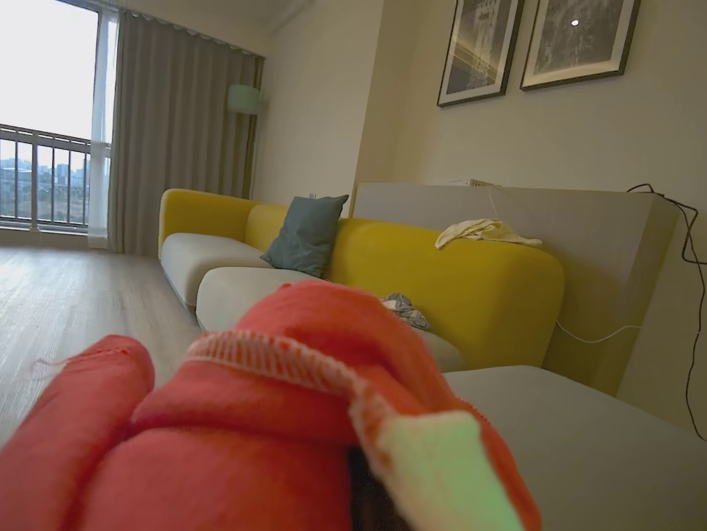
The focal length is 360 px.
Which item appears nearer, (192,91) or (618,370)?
(618,370)

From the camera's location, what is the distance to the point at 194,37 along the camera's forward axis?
3268 millimetres

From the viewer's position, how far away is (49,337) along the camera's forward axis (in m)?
1.397

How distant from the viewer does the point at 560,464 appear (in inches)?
22.29

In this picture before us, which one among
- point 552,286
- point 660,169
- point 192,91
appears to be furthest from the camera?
point 192,91

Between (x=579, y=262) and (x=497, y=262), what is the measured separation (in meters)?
0.277

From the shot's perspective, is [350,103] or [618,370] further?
[350,103]

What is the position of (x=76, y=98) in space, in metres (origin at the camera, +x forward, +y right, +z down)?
(2.971, -2.404, -1.455)

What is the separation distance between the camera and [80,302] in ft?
6.000

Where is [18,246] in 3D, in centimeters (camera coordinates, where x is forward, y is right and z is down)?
(274.8, -272.5, -15.3)

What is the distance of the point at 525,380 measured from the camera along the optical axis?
2.881 feet

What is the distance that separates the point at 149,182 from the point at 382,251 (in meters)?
2.777

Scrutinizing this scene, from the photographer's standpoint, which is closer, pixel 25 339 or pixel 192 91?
pixel 25 339

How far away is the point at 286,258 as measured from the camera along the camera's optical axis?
1868 mm

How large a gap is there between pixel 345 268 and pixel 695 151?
1.296 metres

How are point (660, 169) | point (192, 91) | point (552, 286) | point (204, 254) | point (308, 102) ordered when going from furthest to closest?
point (192, 91)
point (308, 102)
point (204, 254)
point (660, 169)
point (552, 286)

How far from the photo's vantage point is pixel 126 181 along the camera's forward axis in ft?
10.386

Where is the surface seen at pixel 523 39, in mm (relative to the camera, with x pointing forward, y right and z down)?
(1726, 785, -1047)

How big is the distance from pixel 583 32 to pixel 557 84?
20.6 cm

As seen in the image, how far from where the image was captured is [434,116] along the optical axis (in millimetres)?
2168

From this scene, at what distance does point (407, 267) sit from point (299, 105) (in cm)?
219.2

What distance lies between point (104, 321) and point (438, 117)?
2.066 meters

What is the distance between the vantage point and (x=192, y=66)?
3.311 metres
